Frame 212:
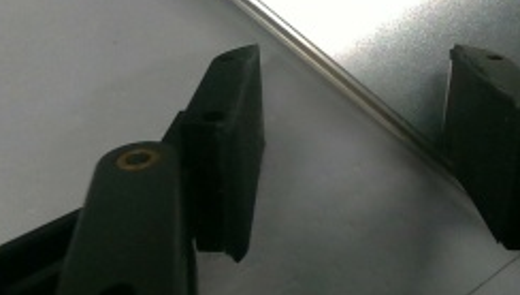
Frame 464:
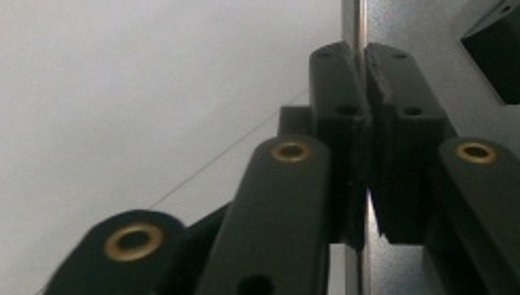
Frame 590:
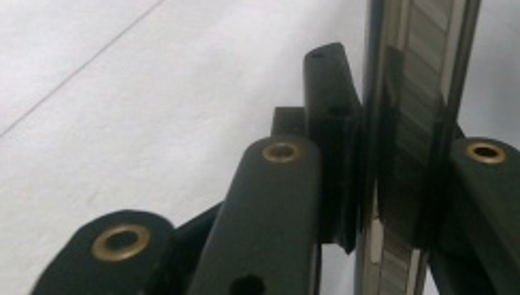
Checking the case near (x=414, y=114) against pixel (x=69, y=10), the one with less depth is the case near (x=414, y=114).
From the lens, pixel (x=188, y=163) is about 18 cm away.
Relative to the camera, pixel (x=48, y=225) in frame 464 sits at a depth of 18 cm.
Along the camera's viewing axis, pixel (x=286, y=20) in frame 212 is 11 cm out.
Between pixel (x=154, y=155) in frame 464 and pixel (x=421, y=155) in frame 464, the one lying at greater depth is pixel (x=154, y=155) in frame 464.
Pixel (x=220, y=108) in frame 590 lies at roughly 19 cm from the camera.
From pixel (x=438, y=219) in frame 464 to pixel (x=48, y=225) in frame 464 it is 15 cm.
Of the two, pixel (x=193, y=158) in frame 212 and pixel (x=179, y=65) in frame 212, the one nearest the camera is pixel (x=193, y=158) in frame 212.
